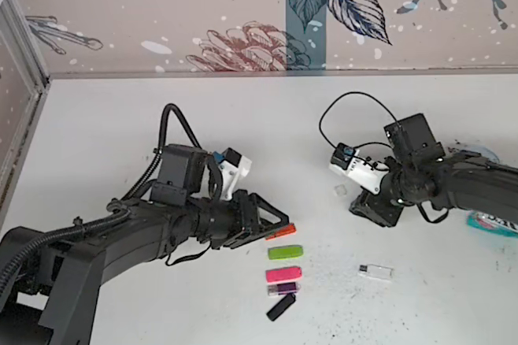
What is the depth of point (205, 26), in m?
1.189
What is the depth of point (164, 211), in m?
0.710
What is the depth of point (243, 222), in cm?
80.8
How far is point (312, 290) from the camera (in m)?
0.925
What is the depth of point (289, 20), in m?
1.187
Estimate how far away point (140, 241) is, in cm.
63.8
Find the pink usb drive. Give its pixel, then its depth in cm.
(272, 275), 93.3 cm
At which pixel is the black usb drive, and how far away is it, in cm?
(279, 309), 89.9 cm
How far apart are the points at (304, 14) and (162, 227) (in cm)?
63.4
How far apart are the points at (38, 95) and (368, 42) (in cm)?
73.8
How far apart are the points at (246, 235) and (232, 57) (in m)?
0.522
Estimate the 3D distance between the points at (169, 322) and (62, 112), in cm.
53.3
